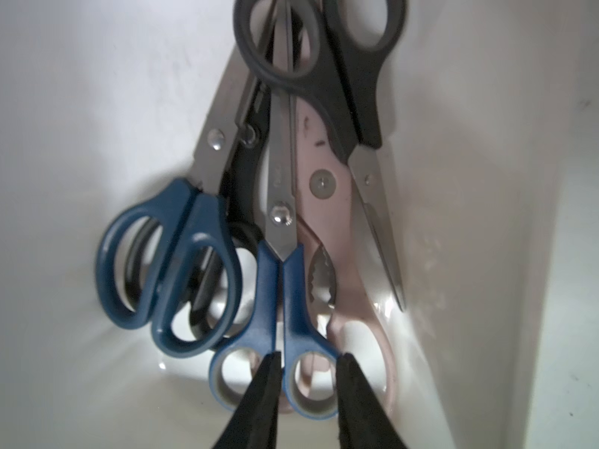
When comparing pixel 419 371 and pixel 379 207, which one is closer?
pixel 379 207

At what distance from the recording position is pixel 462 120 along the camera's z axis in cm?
10.6

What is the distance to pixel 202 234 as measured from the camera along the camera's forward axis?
100 mm

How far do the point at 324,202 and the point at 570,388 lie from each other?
0.16m

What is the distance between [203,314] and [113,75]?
109mm

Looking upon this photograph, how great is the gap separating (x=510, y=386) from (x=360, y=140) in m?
0.14

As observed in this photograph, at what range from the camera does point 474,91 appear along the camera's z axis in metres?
0.10

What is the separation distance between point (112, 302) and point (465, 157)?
0.536 ft

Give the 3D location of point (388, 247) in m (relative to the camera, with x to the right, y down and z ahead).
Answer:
(0.039, 0.009, 0.111)

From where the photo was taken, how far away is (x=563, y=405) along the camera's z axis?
5.17 inches

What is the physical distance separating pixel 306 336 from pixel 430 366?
8.3cm

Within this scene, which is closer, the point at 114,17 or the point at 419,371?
the point at 114,17

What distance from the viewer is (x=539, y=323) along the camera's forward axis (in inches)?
4.84

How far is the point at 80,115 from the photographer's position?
0.387ft

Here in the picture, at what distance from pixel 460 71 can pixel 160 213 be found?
133 mm

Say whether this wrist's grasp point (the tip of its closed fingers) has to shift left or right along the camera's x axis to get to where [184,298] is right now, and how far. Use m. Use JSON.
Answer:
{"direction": "left", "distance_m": 0.054}

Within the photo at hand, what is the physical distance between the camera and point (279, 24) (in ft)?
0.30

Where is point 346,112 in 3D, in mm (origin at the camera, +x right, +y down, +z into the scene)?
(17, -39, 93)

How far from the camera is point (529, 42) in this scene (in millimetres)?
98

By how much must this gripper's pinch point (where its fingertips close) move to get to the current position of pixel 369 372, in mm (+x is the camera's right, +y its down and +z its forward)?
(36, 25, 41)

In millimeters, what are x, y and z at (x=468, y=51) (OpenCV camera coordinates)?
(69, -66, 101)

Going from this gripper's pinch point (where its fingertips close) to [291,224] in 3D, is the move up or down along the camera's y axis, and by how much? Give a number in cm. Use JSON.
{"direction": "up", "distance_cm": 5.0}

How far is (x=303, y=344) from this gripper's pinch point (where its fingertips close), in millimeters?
7

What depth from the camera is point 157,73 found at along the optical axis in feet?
0.36

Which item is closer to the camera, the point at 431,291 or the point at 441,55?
the point at 441,55
